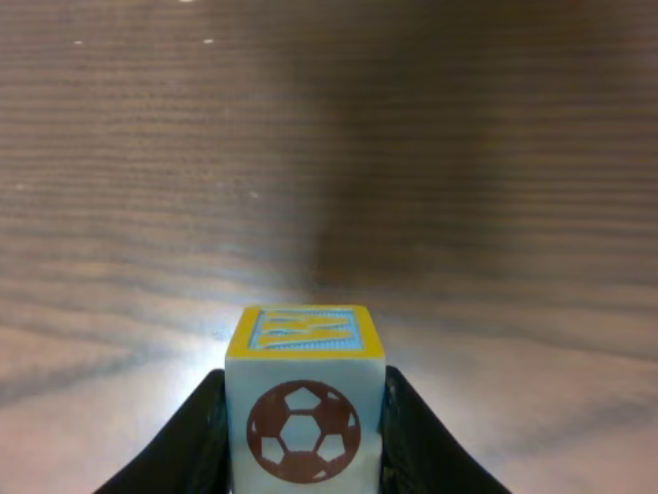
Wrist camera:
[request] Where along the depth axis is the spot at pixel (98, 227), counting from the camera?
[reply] 15.8 cm.
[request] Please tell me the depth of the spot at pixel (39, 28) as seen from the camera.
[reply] 15.9 cm.
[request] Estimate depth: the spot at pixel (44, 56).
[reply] 15.9 cm.
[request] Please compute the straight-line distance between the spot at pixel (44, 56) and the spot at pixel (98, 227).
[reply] 6.8 cm.
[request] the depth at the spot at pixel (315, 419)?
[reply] 8.1 cm.
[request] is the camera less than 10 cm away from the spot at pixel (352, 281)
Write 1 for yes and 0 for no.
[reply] 0
